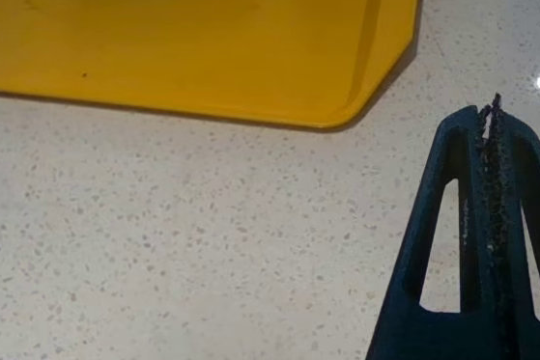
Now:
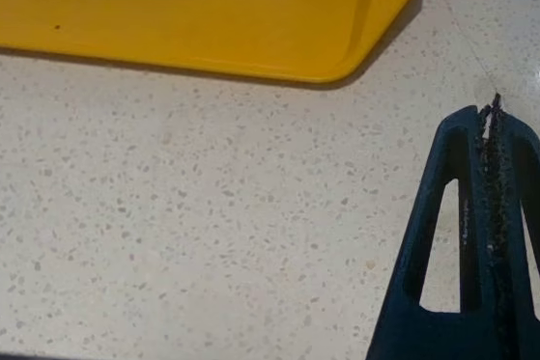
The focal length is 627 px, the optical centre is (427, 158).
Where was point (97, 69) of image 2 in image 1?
[121, 114]
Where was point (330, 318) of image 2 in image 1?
[334, 344]
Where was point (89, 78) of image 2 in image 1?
[114, 123]
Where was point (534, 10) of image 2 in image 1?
[520, 55]
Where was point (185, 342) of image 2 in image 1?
out of view
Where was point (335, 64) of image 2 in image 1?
[338, 109]
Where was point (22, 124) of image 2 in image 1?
[55, 165]
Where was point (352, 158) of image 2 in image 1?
[353, 197]
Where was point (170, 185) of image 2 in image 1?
[190, 222]
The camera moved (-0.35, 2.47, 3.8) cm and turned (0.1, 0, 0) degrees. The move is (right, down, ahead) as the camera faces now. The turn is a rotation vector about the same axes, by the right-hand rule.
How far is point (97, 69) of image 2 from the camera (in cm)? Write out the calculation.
In image 1: (121, 114)
Lens distortion: small
With the camera's turn undone = (121, 114) rotated by (-0.1, 0, 0) degrees = (121, 115)
Disparity in y = 115 - 69 = 46 px
Pixels from centre = 115 - 158 = -43 px
Depth = (focal length * move down - pixels from centre * move ahead) / disparity = (627 * 2.47 - (-43) * 3.8) / 46 = (1548.69 - (-163.4)) / 46 = 1712.09 / 46 = 37.2 cm
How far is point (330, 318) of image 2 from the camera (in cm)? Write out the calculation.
In image 1: (334, 344)
Lens distortion: small
With the camera's turn undone = (334, 344) rotated by (-0.1, 0, 0) degrees = (334, 345)
Disparity in y = 345 - 318 = 27 px
Pixels from centre = 345 - 158 = 187 px
Depth = (focal length * move down - pixels from centre * move ahead) / disparity = (627 * 2.47 - 187 * 3.8) / 27 = (1548.69 - 710.6) / 27 = 838.09 / 27 = 31.0 cm
